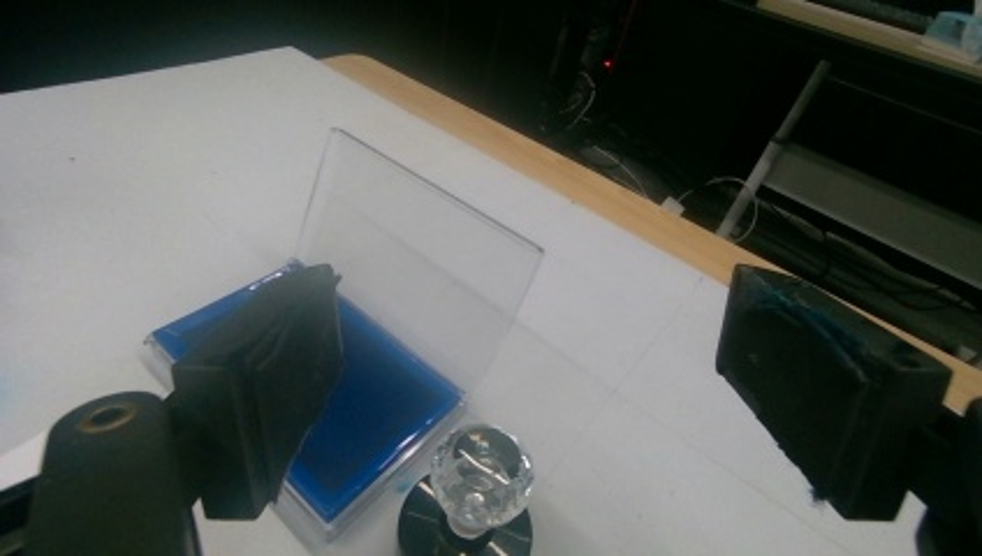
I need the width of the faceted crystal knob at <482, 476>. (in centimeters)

Around 3.3 cm.

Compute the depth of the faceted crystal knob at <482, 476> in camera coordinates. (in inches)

Around 6.3 in.

